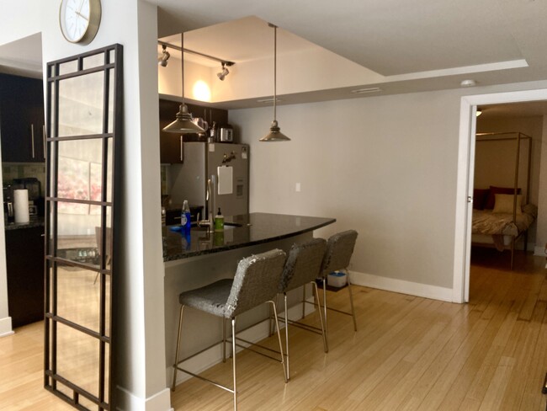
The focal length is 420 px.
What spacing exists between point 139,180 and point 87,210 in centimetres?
45

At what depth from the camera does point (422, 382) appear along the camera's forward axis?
2.86m

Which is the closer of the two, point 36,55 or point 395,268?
point 36,55

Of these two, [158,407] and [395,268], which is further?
[395,268]

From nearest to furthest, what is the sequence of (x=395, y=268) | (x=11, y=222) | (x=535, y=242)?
(x=11, y=222)
(x=395, y=268)
(x=535, y=242)

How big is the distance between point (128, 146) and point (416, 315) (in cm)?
320

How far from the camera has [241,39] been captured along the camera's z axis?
14.1 ft

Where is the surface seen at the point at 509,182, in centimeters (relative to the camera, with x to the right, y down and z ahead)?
(426, -42, 767)

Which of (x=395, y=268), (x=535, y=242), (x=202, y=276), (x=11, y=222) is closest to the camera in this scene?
(x=202, y=276)

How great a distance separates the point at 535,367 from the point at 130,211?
300 centimetres

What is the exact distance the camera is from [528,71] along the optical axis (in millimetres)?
3633

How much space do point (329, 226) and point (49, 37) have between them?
369 centimetres

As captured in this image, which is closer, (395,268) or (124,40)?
(124,40)

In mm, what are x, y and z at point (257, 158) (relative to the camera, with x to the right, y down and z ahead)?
(-221, -662, 6020)

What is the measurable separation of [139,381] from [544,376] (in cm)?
269

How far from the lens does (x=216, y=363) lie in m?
3.13

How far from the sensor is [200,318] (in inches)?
118

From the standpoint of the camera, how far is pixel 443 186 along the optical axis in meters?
4.56

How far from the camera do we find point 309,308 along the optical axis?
4168mm

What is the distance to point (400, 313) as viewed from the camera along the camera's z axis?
421cm

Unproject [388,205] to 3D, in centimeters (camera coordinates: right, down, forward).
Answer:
(134, 0, 495)

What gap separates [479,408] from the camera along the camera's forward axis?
2549mm

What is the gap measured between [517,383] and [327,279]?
8.18 ft
